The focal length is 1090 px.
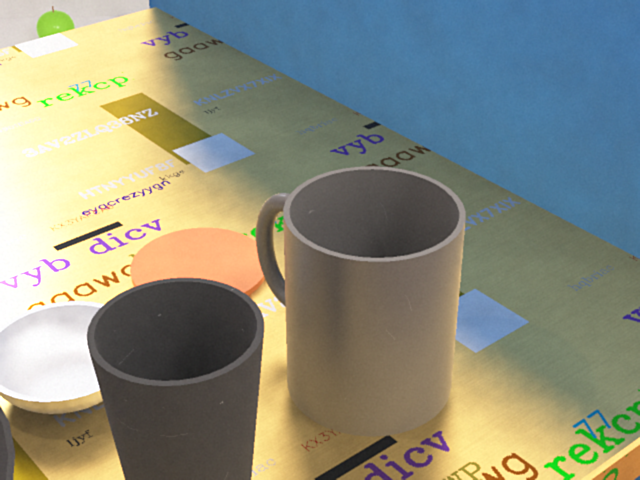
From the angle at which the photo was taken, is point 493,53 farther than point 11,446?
Yes

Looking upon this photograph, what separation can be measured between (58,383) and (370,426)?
169mm

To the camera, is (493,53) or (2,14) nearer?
(493,53)

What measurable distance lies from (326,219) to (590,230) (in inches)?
8.72

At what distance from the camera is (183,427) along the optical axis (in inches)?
16.87

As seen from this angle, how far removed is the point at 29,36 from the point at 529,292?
56.89 inches

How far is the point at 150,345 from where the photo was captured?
0.481 metres

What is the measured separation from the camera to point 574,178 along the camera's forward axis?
705mm

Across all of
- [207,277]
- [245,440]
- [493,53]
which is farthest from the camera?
[493,53]

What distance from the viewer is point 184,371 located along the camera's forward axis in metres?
0.493

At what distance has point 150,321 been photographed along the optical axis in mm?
476

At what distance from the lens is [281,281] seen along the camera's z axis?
0.604m

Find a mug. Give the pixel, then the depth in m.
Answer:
[365, 308], 0.507 m

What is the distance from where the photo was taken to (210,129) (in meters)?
0.836

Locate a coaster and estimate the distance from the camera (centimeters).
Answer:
[200,258], 67.9 centimeters

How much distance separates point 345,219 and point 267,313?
0.301 feet

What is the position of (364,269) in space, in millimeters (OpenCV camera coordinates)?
(20, 13, 495)

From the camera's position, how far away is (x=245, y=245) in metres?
0.692

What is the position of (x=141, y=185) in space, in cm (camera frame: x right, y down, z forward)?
(-12.6, -3.8, 76.4)
